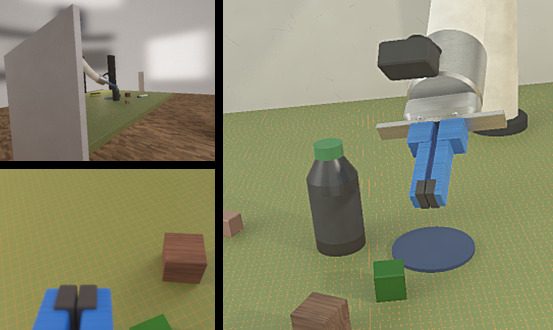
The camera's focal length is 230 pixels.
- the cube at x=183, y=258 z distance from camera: 19 cm.
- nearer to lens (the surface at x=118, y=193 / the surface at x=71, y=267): The surface at x=71, y=267.
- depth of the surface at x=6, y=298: 22 cm.
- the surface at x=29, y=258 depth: 25 cm.
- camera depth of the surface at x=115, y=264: 24 cm.
